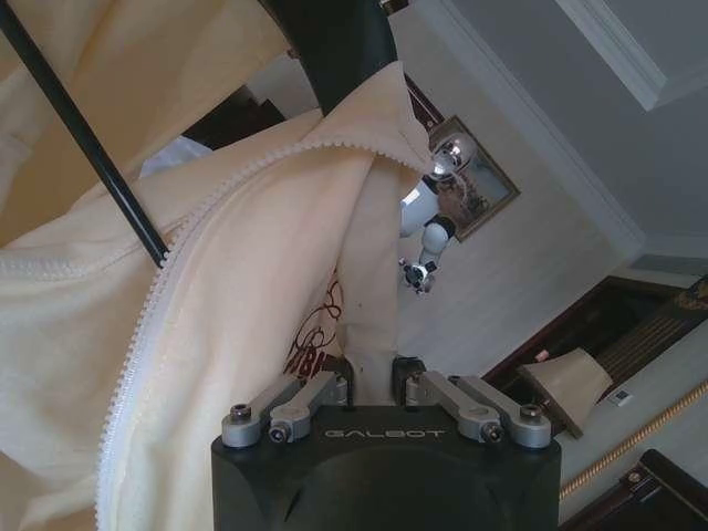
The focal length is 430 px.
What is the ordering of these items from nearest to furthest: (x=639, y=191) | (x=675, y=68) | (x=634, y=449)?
1. (x=634, y=449)
2. (x=675, y=68)
3. (x=639, y=191)

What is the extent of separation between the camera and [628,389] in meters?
2.245

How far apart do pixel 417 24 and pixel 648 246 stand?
8.189ft

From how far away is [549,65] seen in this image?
2868mm

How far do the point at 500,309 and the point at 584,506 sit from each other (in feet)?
5.945

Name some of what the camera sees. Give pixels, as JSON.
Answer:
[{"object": "cream-yellow clothes", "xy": [221, 299]}, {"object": "white zipper", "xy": [166, 288]}, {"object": "clothes hanger", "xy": [83, 144]}]

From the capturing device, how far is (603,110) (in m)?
2.730

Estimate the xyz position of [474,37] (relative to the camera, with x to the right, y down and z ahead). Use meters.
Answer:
(0.971, -1.803, 3.344)

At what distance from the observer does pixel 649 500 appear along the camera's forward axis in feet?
5.273

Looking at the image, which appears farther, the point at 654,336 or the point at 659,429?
the point at 654,336

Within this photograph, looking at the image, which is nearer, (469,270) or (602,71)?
(602,71)

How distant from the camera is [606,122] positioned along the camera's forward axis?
2790 millimetres

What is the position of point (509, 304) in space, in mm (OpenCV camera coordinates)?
(1300, 293, 3510)

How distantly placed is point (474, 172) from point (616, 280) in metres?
1.356

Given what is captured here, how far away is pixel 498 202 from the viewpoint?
135.61 inches

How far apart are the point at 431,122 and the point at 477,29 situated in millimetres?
774

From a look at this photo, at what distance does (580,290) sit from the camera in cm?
346.9

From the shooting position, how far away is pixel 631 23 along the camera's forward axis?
7.443 feet
